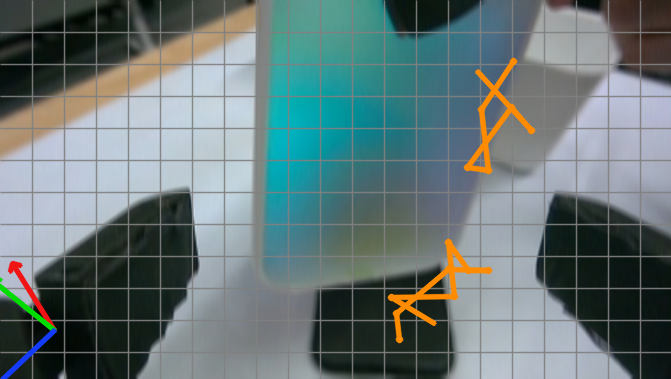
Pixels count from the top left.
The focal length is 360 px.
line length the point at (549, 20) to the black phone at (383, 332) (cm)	28
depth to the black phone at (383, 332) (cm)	19
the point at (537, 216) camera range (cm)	26
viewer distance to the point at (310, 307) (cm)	21
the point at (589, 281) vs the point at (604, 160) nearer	point at (589, 281)
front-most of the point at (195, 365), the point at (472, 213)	point at (195, 365)
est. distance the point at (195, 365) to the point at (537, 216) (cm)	25
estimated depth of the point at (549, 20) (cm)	29
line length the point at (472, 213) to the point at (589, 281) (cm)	19
